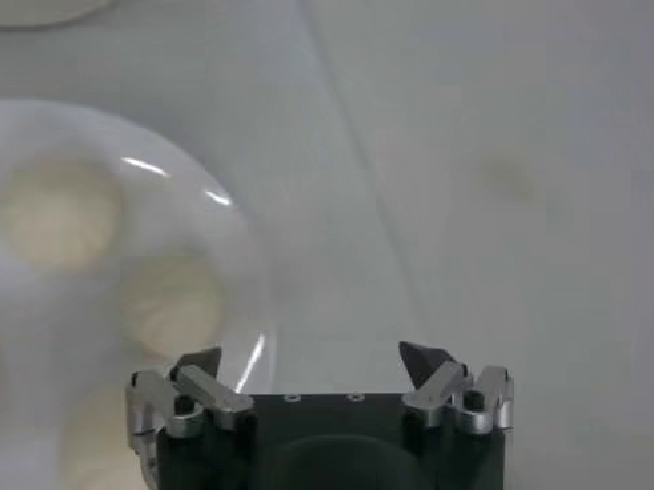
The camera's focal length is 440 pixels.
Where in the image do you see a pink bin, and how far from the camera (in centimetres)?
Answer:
I can't spot any pink bin.
How far off is the point at (382,300) from whoever took this picture?
Answer:
approx. 47.0 centimeters
what is distance of the baozi near (59,213) to the camera
Answer:
approx. 30.2 centimeters
